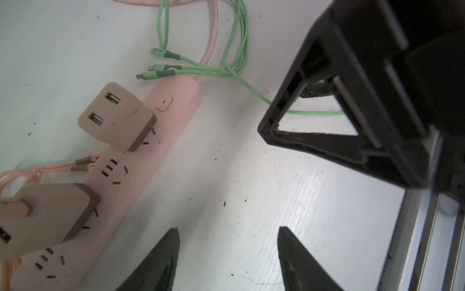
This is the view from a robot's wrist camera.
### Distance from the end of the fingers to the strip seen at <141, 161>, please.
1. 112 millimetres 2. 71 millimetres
1

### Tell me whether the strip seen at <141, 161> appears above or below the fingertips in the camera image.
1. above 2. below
1

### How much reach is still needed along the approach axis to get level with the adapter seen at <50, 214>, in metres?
0.017 metres

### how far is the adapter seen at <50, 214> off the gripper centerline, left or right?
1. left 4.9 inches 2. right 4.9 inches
1

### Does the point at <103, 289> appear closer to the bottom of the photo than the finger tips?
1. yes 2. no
1

